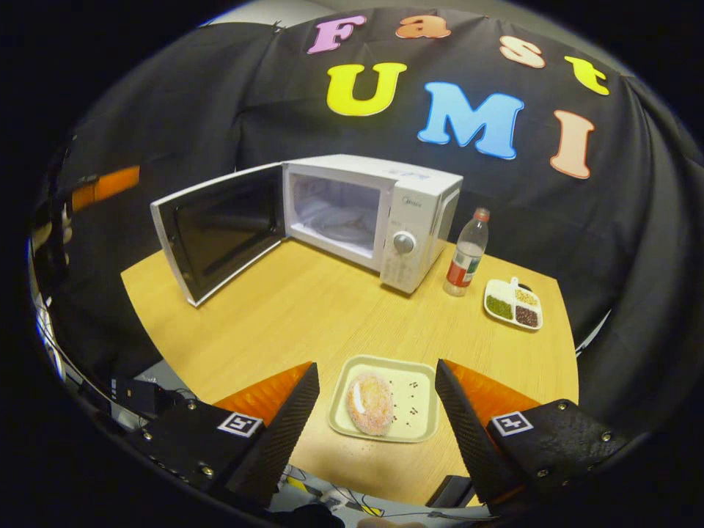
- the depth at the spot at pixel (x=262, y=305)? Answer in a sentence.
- The spot at pixel (x=262, y=305) sits 43.3 centimeters from the camera.
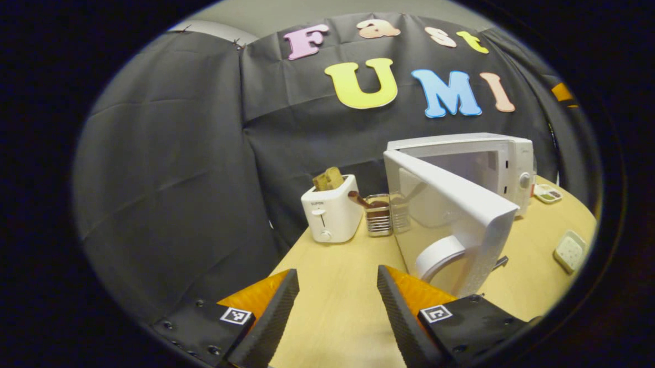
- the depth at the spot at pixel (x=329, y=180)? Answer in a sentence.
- The spot at pixel (x=329, y=180) sits 55.4 centimeters from the camera.
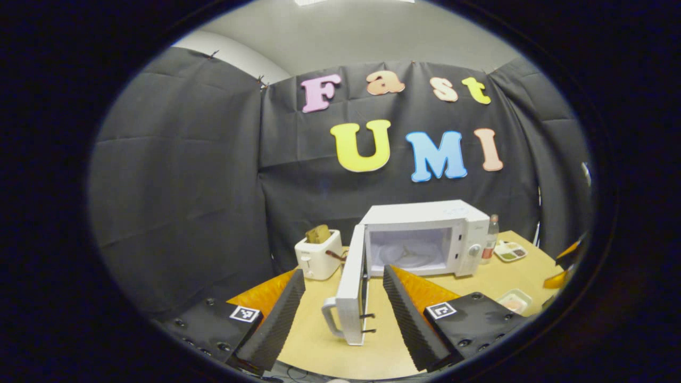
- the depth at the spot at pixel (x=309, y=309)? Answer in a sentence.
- The spot at pixel (x=309, y=309) sits 43.4 centimeters from the camera.
